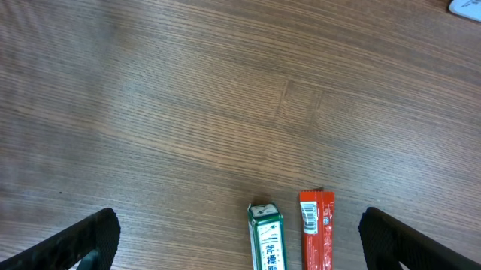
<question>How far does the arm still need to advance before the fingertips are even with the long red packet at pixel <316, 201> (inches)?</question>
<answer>approximately 4.8 in</answer>
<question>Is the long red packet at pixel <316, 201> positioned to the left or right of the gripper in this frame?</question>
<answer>right</answer>
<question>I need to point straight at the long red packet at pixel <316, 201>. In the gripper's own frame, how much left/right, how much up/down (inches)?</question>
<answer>3.0 in right, then 3.8 in down</answer>
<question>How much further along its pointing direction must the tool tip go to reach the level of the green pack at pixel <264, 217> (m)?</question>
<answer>approximately 0.098 m</answer>
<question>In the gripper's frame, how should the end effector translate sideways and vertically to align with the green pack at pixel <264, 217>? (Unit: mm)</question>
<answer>23 mm right, then 94 mm down</answer>
